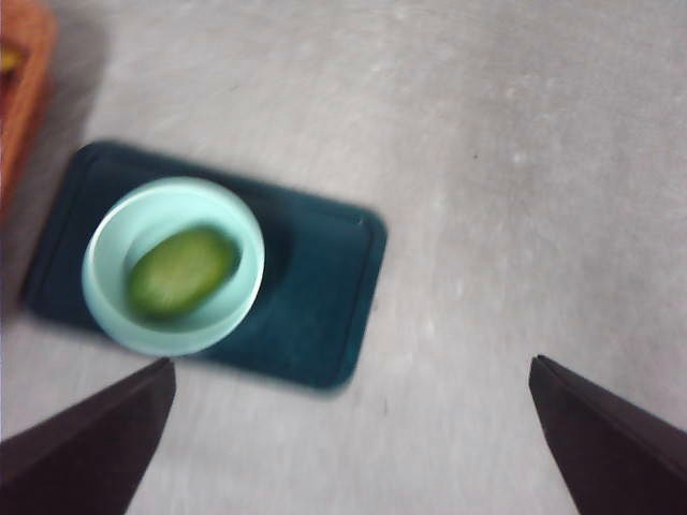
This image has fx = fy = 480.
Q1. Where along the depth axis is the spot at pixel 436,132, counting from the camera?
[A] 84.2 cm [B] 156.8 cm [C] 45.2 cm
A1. C

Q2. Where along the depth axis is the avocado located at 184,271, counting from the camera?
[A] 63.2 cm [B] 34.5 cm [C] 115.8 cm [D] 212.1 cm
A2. B

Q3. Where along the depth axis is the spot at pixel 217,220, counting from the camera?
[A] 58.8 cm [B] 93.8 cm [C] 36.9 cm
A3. C

